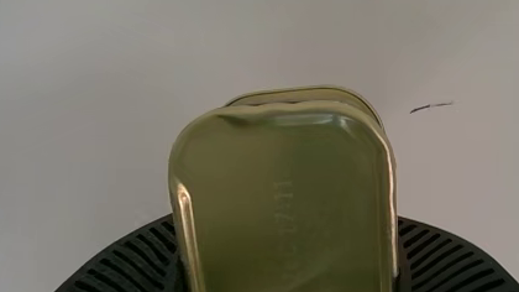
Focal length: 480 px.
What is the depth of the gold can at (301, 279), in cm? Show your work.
Real size ≈ 4.6 cm
Opposite edges: (189, 286), (395, 274)
Size in pixels = sqrt((395 - 189)^2 + (286 - 274)^2) = 206 px
Distance = focal length * real size / size in pixels = 480 * 4.6 / 206 = 10.7 cm
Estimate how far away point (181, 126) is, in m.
0.249
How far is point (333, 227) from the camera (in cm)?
10.4
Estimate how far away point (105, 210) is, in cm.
24.8
